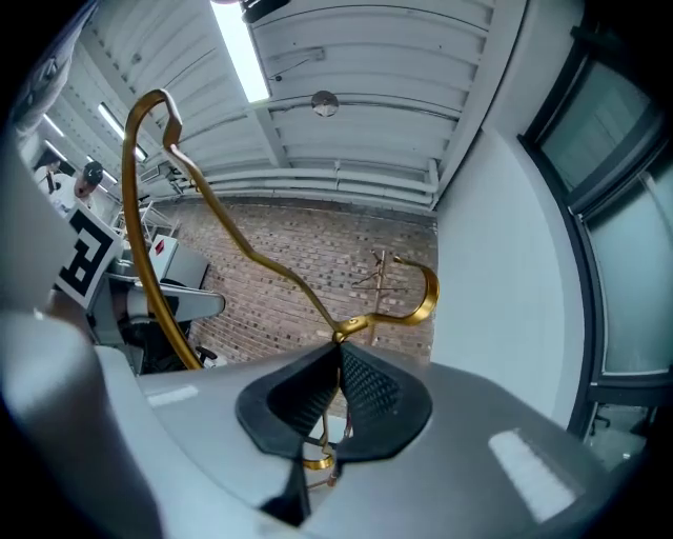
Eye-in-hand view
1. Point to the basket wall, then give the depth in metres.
I don't see the basket wall anywhere in the frame.
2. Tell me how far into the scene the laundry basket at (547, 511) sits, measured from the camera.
This image doesn't seem to have a laundry basket in it.
